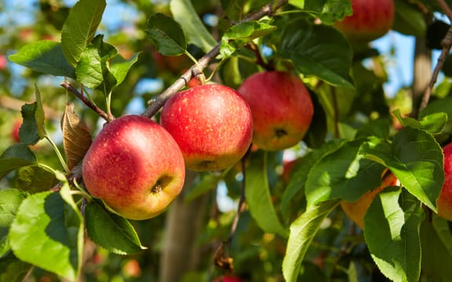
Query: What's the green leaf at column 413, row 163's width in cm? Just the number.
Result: 5.5
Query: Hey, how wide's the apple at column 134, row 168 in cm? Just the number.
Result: 7.4
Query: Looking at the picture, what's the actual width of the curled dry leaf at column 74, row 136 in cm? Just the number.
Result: 2.1
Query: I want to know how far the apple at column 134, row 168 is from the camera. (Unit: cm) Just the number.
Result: 60.6
